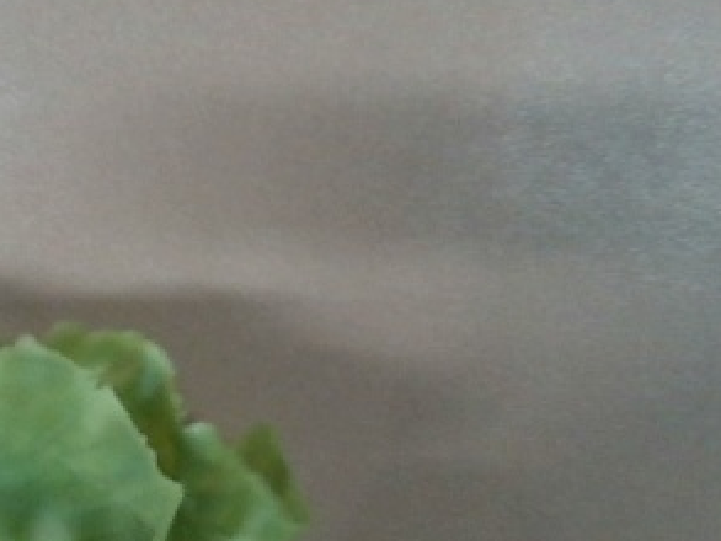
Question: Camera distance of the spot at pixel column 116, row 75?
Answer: 18.8cm.

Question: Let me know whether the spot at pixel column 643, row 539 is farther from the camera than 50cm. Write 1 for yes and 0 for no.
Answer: 0

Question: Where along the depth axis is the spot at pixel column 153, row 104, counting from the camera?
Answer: 19.1cm.

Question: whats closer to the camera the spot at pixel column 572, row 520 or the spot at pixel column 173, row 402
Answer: The spot at pixel column 173, row 402.

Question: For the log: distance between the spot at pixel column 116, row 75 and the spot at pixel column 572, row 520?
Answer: 13.9cm.

